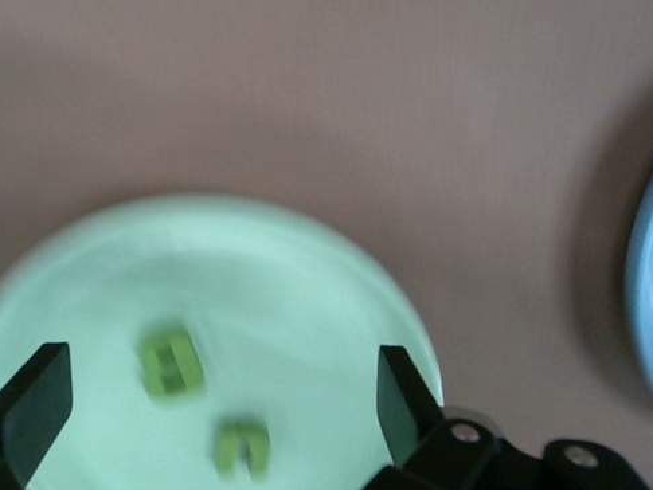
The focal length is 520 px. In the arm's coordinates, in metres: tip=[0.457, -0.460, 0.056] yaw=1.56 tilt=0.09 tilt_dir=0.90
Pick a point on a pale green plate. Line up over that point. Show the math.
Pale green plate: at (286, 312)
Spot straight below the gripper: (223, 304)
Offset right in the image ≈ 0.027 m
Offset up in the image ≈ -0.005 m
Image right, in the arm's axes = (cos(yaw), sin(yaw)) = (cos(1.56), sin(1.56)) = (0.011, 1.000)
Image up, in the arm's axes = (-sin(yaw), cos(yaw)) = (-1.000, 0.011)
Move = offset right × image right + offset up × image up = 0.027 × (0.011, 1.000) + (-0.005) × (-1.000, 0.011) = (0.005, 0.027) m
New position = tip + move = (0.457, -0.460) + (0.005, 0.027) = (0.462, -0.433) m
Length of the move = √(0.005² + 0.027²) = 0.027 m
Already lined up (within 0.02 m)? 0.027 ≥ 0.02, so no
